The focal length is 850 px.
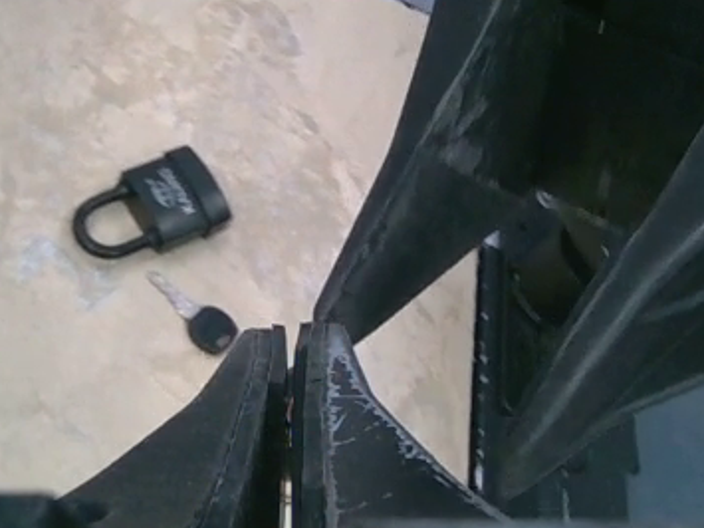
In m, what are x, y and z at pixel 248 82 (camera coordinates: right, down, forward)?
(-0.074, -0.130, 0.603)

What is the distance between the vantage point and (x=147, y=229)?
495 mm

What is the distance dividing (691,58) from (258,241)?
1.289 feet

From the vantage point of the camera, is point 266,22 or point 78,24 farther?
point 266,22

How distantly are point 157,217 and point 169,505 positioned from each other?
42.8 centimetres

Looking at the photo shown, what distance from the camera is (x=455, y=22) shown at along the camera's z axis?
17.0cm

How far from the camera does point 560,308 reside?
589mm

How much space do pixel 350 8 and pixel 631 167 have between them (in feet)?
1.75

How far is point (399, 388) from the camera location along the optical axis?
539 millimetres

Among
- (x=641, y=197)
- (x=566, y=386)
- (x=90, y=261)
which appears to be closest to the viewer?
(x=566, y=386)

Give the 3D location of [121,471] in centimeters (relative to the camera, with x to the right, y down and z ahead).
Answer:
(-2.3, 2.0, 8.5)

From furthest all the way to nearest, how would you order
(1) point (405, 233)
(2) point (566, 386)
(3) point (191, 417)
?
(1) point (405, 233)
(2) point (566, 386)
(3) point (191, 417)

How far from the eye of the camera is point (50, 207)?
0.49 meters

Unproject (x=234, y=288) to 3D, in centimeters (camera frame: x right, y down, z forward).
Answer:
(-7.1, 1.4, 51.9)

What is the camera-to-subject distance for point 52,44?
54.1cm

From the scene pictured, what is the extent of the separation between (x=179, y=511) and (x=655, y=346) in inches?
4.58

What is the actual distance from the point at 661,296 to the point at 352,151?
475 mm

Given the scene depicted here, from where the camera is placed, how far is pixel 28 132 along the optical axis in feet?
1.66

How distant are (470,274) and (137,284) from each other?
0.793 feet

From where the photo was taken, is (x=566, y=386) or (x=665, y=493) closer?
(x=566, y=386)

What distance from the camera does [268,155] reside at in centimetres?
57.9

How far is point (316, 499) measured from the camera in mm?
79

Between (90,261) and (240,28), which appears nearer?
(90,261)
